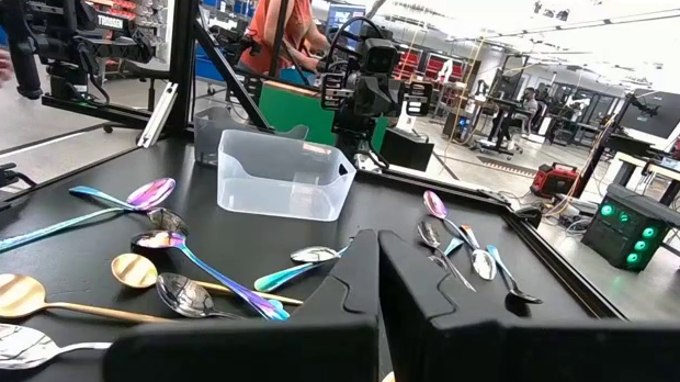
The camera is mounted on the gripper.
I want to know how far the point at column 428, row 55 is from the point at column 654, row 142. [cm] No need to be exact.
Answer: 256 cm
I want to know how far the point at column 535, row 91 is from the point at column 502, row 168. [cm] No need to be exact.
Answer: 113 cm
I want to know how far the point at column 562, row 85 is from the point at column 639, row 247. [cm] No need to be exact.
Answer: 240 cm
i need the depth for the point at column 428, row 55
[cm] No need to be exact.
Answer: 440 cm
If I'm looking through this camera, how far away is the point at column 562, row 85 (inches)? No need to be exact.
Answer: 167 in
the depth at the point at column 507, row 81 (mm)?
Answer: 4385 mm
